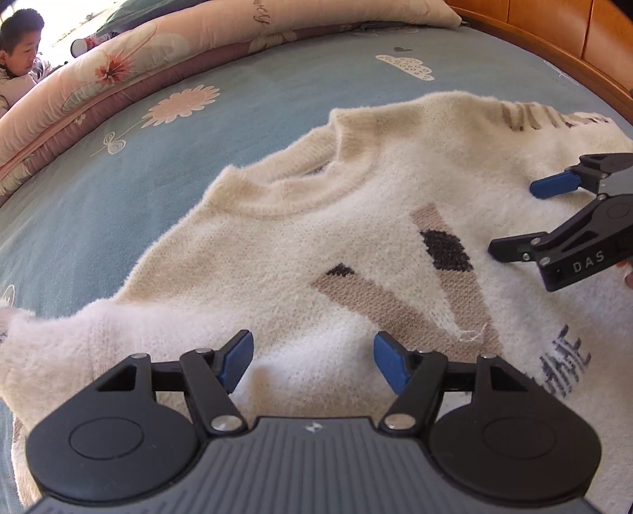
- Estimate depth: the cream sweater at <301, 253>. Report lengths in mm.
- Roughly 205 mm.
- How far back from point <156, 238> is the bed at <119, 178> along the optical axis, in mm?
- Roughly 71 mm.
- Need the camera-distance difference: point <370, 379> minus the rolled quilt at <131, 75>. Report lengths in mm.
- Roughly -274 mm.
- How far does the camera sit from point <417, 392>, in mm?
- Roughly 73 mm.
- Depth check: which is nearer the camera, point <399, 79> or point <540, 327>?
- Point <540, 327>.
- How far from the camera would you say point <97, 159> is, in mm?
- Roughly 369 mm.
